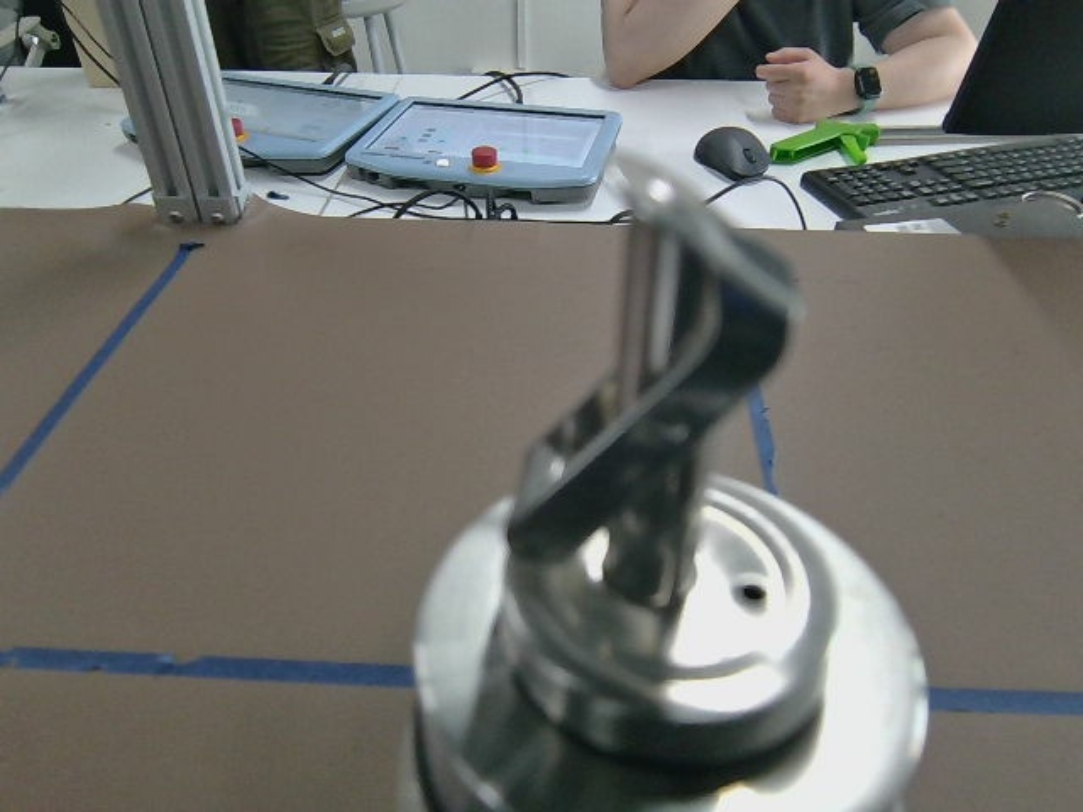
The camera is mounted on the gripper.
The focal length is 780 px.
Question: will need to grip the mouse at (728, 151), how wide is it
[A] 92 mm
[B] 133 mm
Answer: A

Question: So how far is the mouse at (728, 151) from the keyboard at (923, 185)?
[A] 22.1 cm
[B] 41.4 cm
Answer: A

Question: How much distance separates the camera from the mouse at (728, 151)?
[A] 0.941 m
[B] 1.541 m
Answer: A

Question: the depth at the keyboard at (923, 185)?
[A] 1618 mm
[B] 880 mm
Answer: B

